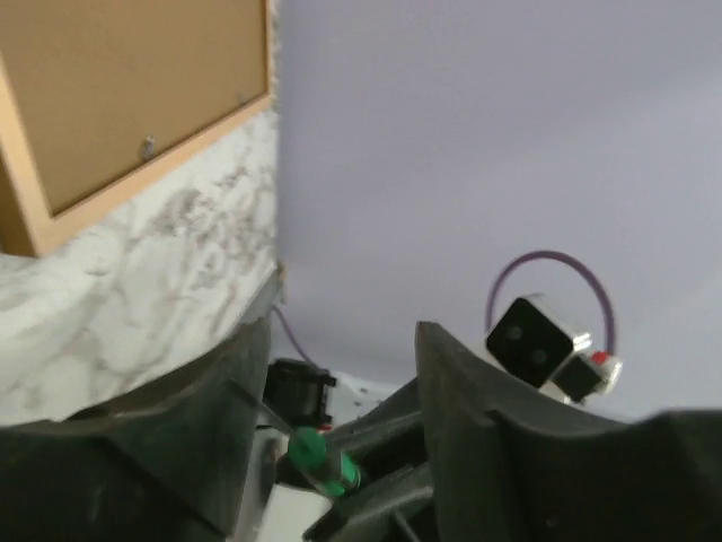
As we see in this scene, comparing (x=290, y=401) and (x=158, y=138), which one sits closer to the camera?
(x=158, y=138)

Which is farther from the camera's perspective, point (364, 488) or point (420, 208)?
point (420, 208)

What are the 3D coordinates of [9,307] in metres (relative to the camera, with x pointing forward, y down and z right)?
(0.234, 0.017, -0.190)

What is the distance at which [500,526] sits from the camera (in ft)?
0.234

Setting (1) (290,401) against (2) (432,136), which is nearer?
(1) (290,401)

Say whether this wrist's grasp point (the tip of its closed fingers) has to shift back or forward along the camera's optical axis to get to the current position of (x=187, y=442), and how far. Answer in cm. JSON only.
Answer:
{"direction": "back", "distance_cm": 7.2}

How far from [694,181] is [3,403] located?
88.5 centimetres

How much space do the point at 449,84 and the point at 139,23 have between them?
0.502 meters

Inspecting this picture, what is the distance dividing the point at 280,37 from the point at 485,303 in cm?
56.7

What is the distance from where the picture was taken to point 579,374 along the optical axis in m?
0.231

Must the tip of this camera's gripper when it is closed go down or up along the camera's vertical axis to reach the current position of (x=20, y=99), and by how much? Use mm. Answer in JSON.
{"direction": "up", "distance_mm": 103}

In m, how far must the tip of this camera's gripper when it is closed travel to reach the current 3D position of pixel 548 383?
0.143

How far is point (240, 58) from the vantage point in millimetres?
479

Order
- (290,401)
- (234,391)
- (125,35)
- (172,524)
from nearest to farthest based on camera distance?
(172,524) → (234,391) → (125,35) → (290,401)

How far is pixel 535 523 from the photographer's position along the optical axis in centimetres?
6.0

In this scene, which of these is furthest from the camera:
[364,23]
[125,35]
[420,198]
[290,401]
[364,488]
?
[420,198]

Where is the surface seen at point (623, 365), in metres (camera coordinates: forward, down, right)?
(0.849, 0.172, 0.503)

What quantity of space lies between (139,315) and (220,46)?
0.265 m

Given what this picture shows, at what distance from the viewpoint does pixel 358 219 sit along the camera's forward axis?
78.8cm

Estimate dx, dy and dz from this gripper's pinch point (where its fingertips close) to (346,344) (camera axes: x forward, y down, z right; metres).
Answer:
(0.749, 0.120, -0.028)

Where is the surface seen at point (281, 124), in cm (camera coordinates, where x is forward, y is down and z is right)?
(73.0, -25.1, -13.7)

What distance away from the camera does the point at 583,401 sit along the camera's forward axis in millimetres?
239

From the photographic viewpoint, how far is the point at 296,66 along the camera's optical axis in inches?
27.30

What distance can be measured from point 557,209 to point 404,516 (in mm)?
678

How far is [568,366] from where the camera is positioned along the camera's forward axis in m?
0.231

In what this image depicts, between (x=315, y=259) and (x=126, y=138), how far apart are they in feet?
1.773

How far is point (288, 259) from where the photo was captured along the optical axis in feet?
2.727
